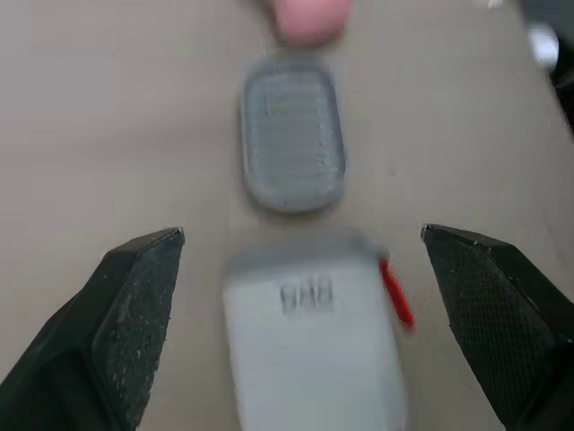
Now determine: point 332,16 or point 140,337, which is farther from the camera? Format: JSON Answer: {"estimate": "point 332,16"}
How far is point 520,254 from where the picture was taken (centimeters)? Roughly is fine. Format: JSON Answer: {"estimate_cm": 7}
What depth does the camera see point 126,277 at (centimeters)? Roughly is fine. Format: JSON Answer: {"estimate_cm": 7}
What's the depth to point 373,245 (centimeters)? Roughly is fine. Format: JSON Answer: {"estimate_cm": 16}
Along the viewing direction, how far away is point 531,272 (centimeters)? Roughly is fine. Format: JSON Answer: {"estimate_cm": 7}
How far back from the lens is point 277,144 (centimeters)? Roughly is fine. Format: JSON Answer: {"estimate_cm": 18}
